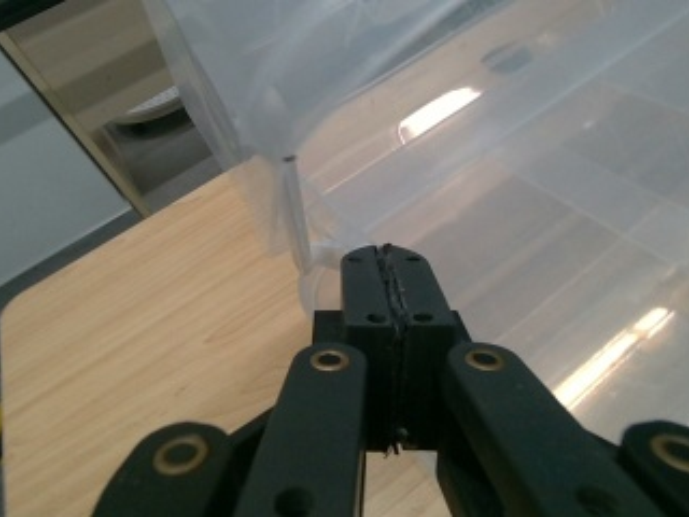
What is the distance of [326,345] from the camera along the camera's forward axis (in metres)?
0.077

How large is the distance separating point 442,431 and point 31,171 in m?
1.399

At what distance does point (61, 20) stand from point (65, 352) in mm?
1046

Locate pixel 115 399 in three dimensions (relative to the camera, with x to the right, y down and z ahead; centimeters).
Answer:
(-16.5, 10.2, 33.0)

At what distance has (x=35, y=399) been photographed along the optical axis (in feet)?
1.139

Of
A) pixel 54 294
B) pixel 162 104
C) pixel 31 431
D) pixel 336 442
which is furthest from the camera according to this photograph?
pixel 162 104

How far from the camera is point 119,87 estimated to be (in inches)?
47.80

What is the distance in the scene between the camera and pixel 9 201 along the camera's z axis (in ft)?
3.897

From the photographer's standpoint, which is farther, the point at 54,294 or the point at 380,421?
the point at 54,294

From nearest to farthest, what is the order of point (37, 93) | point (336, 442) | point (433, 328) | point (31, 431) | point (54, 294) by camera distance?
1. point (336, 442)
2. point (433, 328)
3. point (31, 431)
4. point (54, 294)
5. point (37, 93)

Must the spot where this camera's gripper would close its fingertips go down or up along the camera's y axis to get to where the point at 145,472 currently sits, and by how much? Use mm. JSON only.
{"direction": "down", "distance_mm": 19}

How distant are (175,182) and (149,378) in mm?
1311

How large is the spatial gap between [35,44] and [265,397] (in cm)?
118.2

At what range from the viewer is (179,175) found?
1546 millimetres

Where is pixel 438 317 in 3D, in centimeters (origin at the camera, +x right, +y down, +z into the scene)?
(1.6, 1.0, 8.1)

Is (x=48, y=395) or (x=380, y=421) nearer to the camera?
(x=380, y=421)

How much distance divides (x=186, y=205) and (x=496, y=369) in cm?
42.7

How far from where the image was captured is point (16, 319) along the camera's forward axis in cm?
41.0

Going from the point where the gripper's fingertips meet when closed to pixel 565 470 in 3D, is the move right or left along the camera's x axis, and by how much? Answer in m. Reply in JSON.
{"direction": "right", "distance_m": 0.017}

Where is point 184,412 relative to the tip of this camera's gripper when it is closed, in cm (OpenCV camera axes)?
(-11.5, 9.7, 19.7)

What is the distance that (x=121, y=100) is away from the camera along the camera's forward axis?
123.3 centimetres

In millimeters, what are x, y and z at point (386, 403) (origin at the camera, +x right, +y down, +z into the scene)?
(7, 25, 82)

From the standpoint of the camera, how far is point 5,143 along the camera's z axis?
1.111 meters

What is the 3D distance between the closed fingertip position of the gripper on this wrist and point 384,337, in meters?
0.033

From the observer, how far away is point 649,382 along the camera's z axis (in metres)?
0.234

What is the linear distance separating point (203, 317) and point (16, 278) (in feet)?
4.144

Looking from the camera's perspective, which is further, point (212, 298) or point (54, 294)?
point (54, 294)
